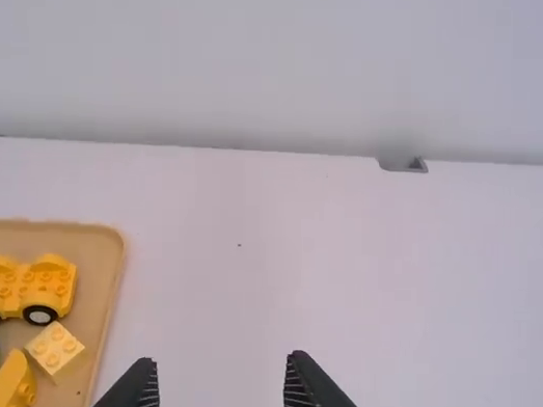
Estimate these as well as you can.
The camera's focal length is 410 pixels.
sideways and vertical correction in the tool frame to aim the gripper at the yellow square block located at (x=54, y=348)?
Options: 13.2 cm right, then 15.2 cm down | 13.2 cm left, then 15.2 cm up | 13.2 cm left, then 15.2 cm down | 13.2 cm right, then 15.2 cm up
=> 13.2 cm left, then 15.2 cm down
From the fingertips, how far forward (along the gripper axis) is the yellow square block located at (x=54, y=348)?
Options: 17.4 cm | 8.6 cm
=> 17.4 cm
